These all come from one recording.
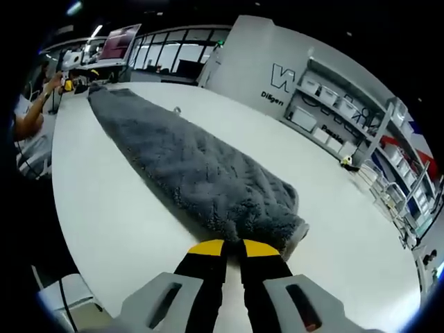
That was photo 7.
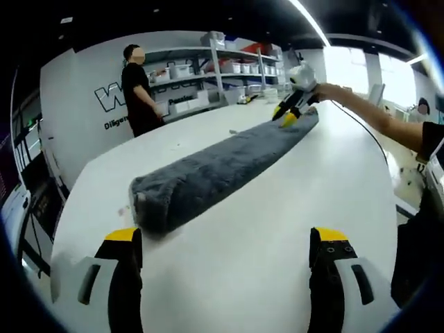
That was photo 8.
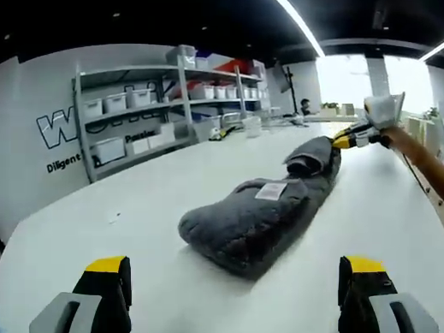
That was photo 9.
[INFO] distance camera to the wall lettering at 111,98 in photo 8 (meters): 1.703
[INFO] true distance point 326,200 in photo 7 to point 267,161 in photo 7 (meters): 0.165
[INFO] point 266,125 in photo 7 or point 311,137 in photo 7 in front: point 266,125 in photo 7
